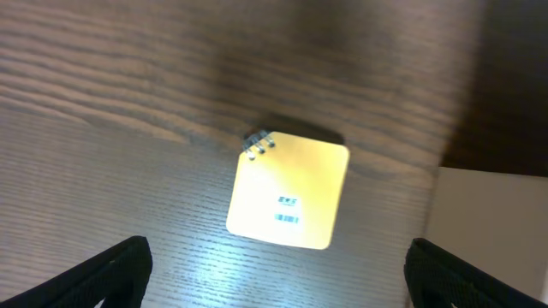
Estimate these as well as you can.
I want to know how far the spot at pixel (316, 97) is from the camera. I need it in centimetres.
21.7 centimetres
Depth estimate for the spot at pixel (24, 43), please. I need it in centimetres.
20.4 centimetres
Estimate how far from the lens the spot at pixel (342, 197) is. I need it in centimetres.
22.1 centimetres
Need depth of the spot at pixel (21, 238) from the camera. I need it in centimetres.
20.9 centimetres
Distance of the spot at pixel (202, 247) from the lens (centimetres)?
21.7 centimetres
Tell me if the spot at pixel (398, 211) is beyond 10 centimetres from the camera.
yes
Report the point-to-point distance between the spot at pixel (21, 238) and the spot at pixel (202, 247). I need it in centimetres.
13.6 centimetres
how far away is the spot at pixel (157, 42) from the camera in this shot
I need it in centimetres.
20.9 centimetres
